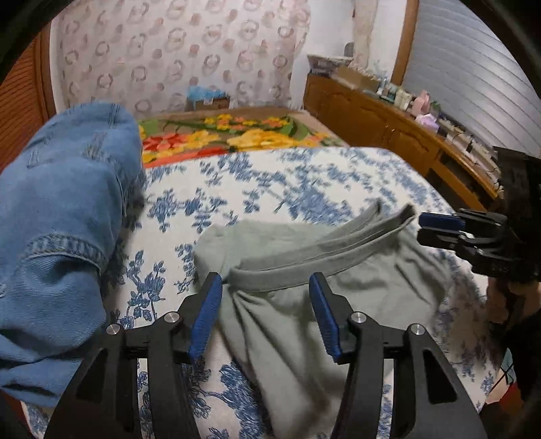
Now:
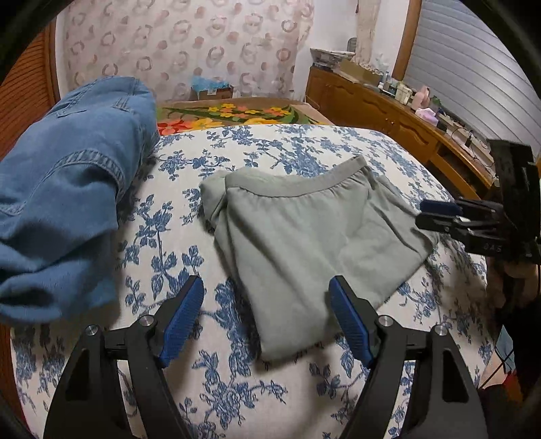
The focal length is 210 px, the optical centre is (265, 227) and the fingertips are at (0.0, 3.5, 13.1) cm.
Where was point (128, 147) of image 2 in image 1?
[104, 211]
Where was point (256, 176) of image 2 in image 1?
[259, 231]
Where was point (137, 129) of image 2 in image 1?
[114, 182]
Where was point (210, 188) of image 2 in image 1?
[205, 257]
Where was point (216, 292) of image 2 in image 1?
[221, 373]
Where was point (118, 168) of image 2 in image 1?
[93, 247]
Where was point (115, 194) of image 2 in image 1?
[96, 276]
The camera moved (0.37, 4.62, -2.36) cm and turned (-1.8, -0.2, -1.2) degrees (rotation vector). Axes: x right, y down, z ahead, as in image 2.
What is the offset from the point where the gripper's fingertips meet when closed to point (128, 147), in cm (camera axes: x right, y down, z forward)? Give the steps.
Match in image 1: (104, 211)
Lens distortion: too large to triangulate
Depth ~ 12.6 cm
Right of the camera ~ -10.4 cm
Down from the camera ~ -6.1 cm
Offset = (right, down, depth) - fingertips = (-10.4, -6.1, 12.6) - (0.0, 3.5, 13.1) = (-10.4, -9.6, -0.5) cm
Would closing now pinch that exact spot? no
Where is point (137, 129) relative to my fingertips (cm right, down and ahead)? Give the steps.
Match in image 1: (114, 182)
Lens distortion: too large to triangulate
Depth ~ 14.0 cm
Right of the camera ~ -10.9 cm
Down from the camera ~ -8.3 cm
Offset = (right, down, depth) - fingertips = (-10.9, -8.3, 14.0) - (0.0, 3.5, 13.1) = (-10.9, -11.8, 0.9) cm
Would closing now pinch that exact spot? no
